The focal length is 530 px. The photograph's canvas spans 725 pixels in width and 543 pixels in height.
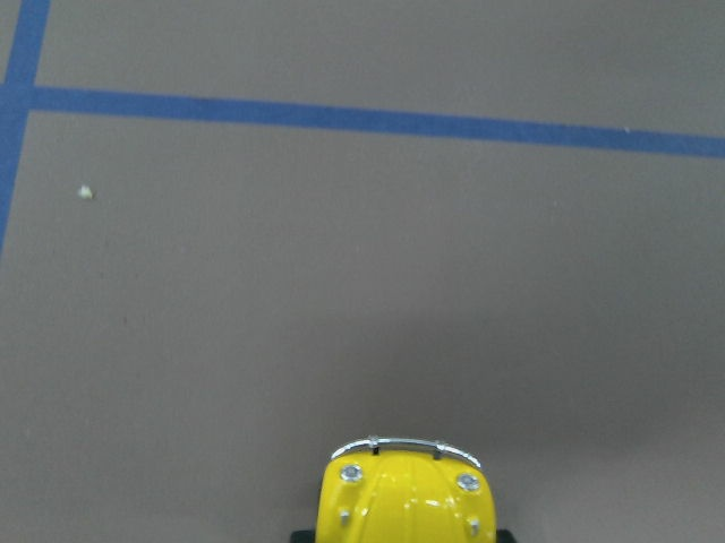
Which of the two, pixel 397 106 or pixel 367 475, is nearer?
pixel 367 475

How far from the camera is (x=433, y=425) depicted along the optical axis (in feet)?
0.581

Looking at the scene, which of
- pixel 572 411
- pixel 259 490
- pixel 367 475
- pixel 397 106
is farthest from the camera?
pixel 397 106

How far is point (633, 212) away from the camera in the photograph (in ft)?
0.693

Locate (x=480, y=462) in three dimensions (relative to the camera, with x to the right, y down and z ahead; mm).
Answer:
(40, 63, 176)

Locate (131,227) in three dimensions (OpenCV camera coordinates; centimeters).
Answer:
(-7.9, -1.6, 18.0)

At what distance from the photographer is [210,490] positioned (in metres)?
0.162

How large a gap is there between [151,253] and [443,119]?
121mm

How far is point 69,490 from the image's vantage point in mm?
156

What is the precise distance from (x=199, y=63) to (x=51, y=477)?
15.1 centimetres

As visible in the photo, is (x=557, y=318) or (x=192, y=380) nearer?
(x=192, y=380)

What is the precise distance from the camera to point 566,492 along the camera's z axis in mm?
178

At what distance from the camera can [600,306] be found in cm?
19.8

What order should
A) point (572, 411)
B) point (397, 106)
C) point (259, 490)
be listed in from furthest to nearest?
point (397, 106) → point (572, 411) → point (259, 490)

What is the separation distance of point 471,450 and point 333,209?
3.81 inches

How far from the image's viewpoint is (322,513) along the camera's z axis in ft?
0.435

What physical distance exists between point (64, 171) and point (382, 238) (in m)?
0.113

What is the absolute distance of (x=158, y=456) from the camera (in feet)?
0.533

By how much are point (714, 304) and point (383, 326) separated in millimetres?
133

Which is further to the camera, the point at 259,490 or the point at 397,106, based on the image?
the point at 397,106

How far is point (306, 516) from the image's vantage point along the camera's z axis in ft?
0.538

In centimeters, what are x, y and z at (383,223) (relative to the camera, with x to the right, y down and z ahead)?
(0.8, -1.9, 19.4)

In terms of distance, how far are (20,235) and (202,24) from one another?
10.3 centimetres
